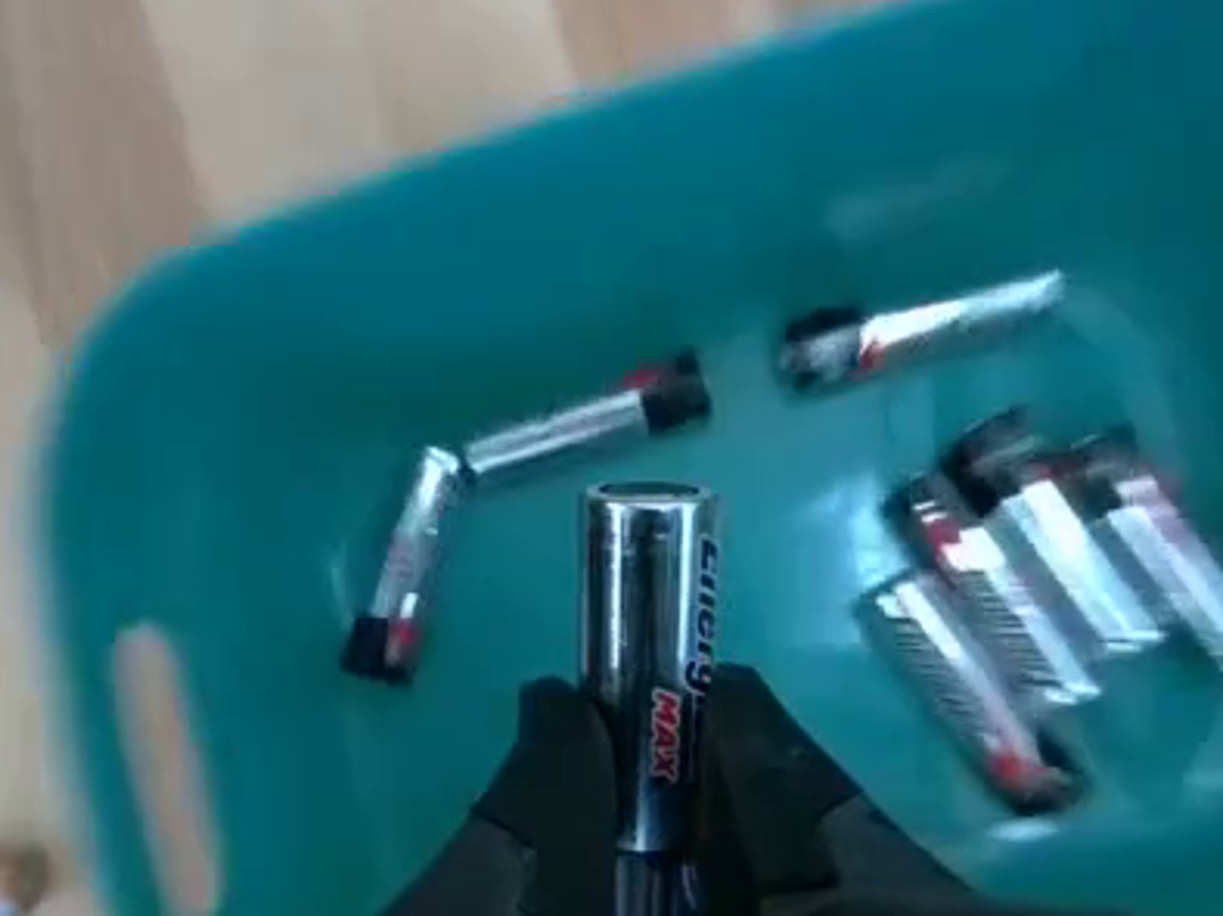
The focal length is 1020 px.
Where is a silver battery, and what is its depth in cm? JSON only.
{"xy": [911, 613], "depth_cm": 19.5}
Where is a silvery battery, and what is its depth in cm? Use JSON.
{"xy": [1131, 510], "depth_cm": 18.5}
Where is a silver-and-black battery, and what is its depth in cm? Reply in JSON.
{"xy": [650, 520], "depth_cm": 9.7}
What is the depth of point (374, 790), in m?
0.21
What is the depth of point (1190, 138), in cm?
17.7
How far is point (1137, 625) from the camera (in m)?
0.18
